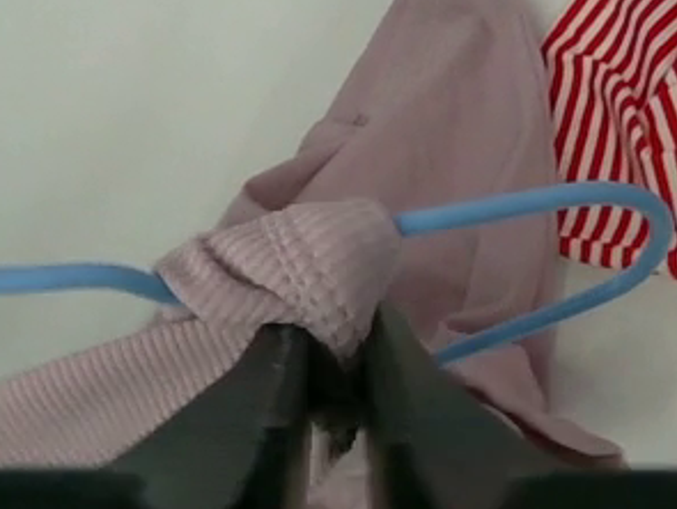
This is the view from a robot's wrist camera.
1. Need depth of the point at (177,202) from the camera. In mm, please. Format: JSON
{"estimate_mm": 500}
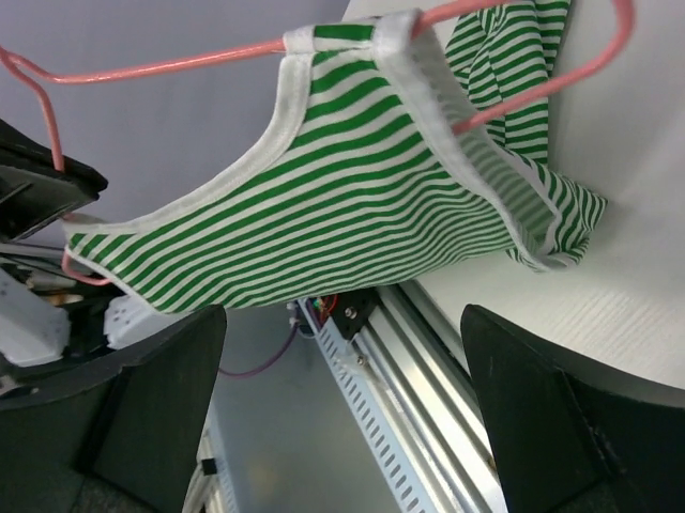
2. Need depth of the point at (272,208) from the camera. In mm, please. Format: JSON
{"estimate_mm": 221}
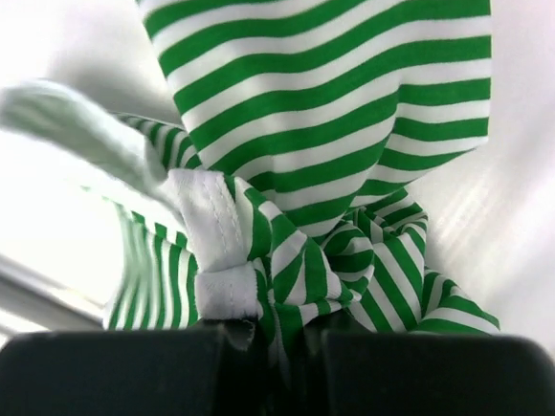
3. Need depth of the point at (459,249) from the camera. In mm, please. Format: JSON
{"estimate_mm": 190}
